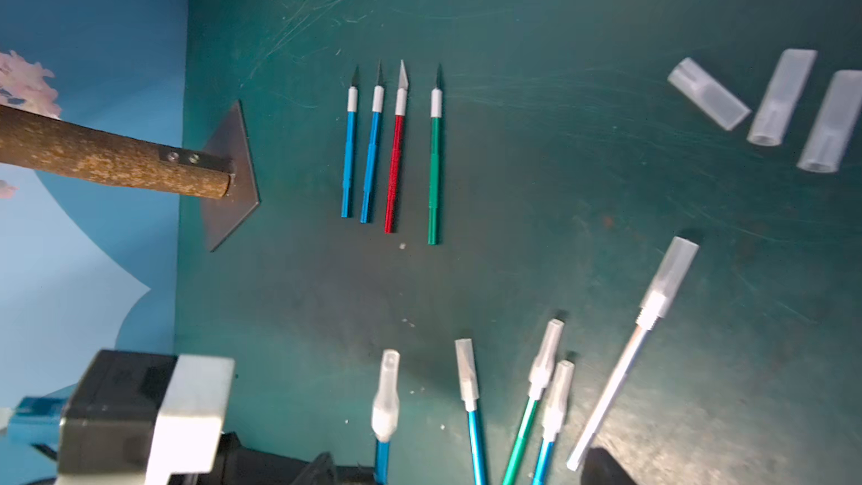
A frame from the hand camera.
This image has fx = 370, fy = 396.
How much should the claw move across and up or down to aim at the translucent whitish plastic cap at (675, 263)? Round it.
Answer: Right 5 in and up 0 in
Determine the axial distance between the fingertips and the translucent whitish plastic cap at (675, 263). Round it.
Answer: ~5 in
